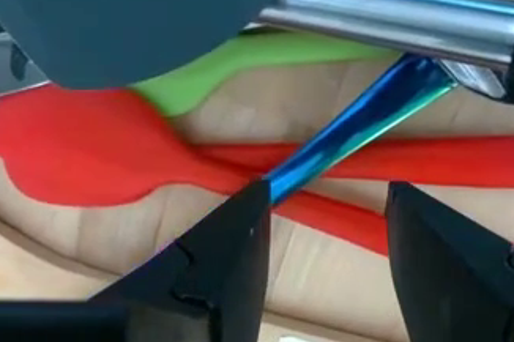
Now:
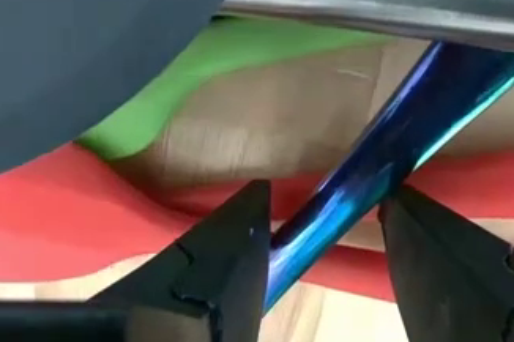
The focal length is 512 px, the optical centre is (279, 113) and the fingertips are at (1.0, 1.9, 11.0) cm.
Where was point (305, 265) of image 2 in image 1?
[279, 201]
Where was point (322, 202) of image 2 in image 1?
[299, 162]
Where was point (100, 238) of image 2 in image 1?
[146, 170]
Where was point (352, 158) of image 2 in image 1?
[325, 136]
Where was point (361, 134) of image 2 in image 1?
[332, 121]
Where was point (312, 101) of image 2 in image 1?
[299, 96]
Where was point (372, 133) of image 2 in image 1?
[341, 121]
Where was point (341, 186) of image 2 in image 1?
[314, 153]
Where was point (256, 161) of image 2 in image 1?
[259, 131]
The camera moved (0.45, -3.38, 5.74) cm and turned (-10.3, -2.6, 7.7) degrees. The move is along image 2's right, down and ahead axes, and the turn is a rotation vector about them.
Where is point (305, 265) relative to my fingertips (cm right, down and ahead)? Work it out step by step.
Same point in image 1: (279, 201)
Lens distortion: small
With the camera's turn undone = (279, 201) rotated by (10.3, 2.6, -7.7) degrees = (308, 106)
Shift in y = 106 − 265 = -159 px
Pixels from centre = 106 − 113 = -7 px
Depth = (focal length × move down − pixels from centre × move ahead) / shift = (512 × (-3.38) − (-7) × 5.74) / (-159) = (-1730.56 − (-40.18)) / (-159) = -1690.38 / (-159) = 10.6 cm
Right of the camera = (x − centre x) × depth / focal length = (305 − 279) × 10.6 / 512 = 0.5 cm
Down from the camera = (y − centre y) × depth / focal length = (265 − 113) × 10.6 / 512 = 3.1 cm
Offset = (right, down, depth) − fingertips = (0.5, 3.1, 10.6) − (1.0, 1.9, 11.0) = (-0.5, 1.2, -0.4) cm
Is that point where the fingertips would close? maybe
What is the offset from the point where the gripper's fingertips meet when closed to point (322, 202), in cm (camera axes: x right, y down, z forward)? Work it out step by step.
Same point in image 1: (299, 162)
Lens distortion: small
With the camera's turn undone = (299, 162) rotated by (10.3, 2.6, -7.7) degrees = (323, 65)
Shift in y = 65 − 202 = -137 px
Pixels from centre = 65 − 113 = -48 px
Depth = (focal length × move down − pixels from centre × move ahead) / shift = (512 × (-3.38) − (-48) × 5.74) / (-137) = (-1730.56 − (-275.52)) / (-137) = -1455.04 / (-137) = 10.6 cm
Right of the camera = (x − centre x) × depth / focal length = (322 − 279) × 10.6 / 512 = 0.9 cm
Down from the camera = (y − centre y) × depth / focal length = (202 − 113) × 10.6 / 512 = 1.8 cm
Offset = (right, down, depth) − fingertips = (0.9, 1.8, 10.6) − (1.0, 1.9, 11.0) = (-0.1, -0.1, -0.4) cm
Is that point where the fingertips would close? yes
